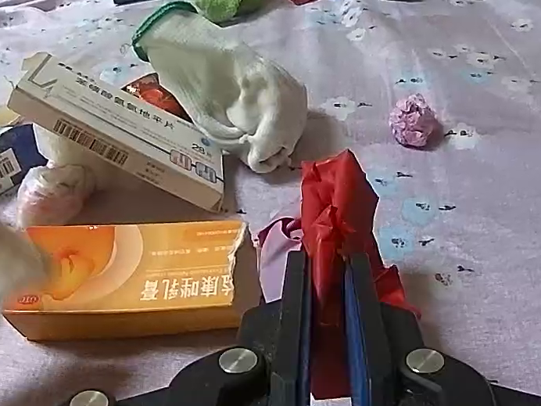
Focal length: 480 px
Query: Moving the long white box at (118, 126) toward the pink paper ball: is that a move to the left or to the right in this view?
[A] left
[B] right
Result: [B] right
Query: Moving the long white box at (118, 126) toward the white glove: is that a move to the left or to the right in this view?
[A] left
[B] right
Result: [B] right
Query: Estimate the width of the white glove: is it above 0.03 m?
[A] No
[B] Yes
Result: [B] Yes
